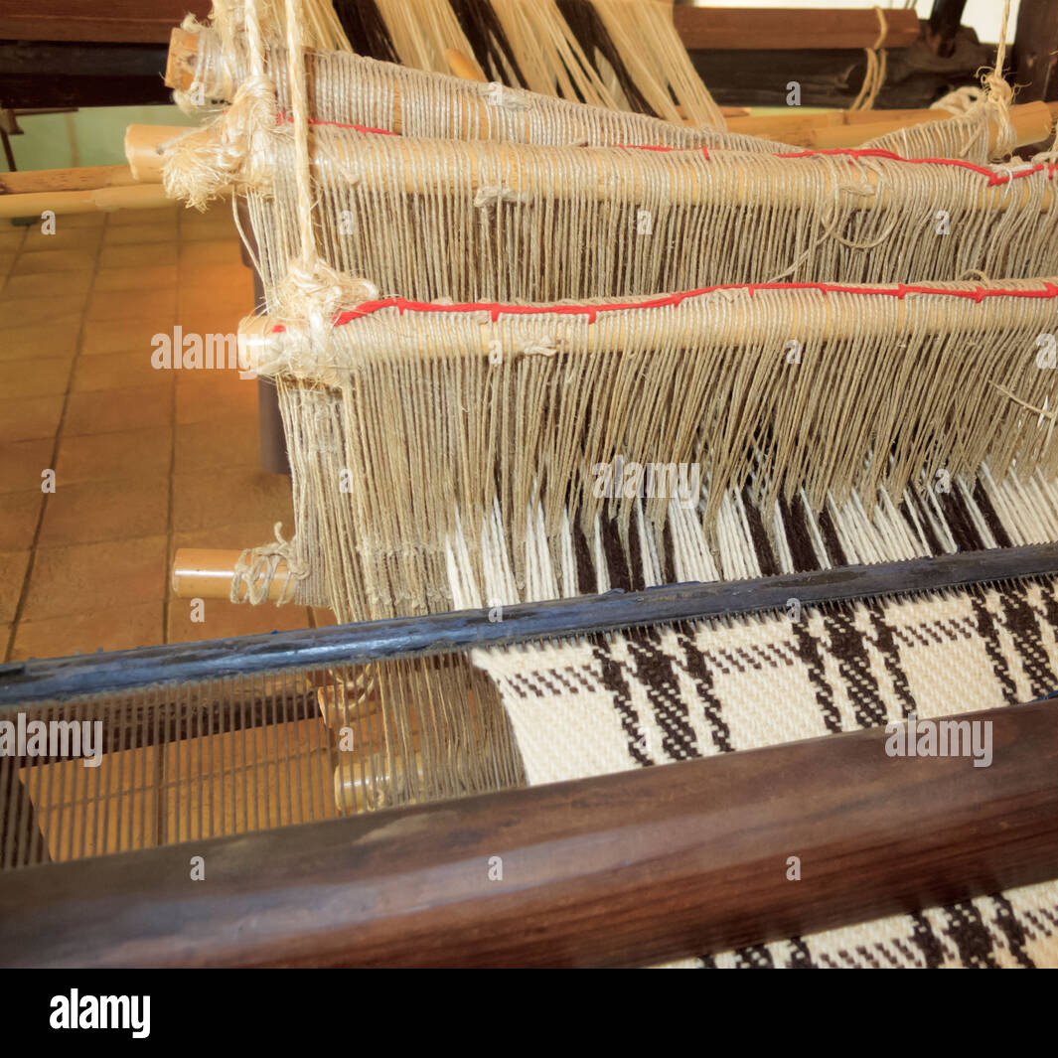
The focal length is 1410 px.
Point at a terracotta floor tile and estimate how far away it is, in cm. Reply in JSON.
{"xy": [89, 632], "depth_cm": 246.4}
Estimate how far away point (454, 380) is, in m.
1.006
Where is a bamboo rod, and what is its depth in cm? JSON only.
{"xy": [590, 180], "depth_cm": 103.6}
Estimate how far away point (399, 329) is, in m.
0.966
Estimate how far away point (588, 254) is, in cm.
108.3
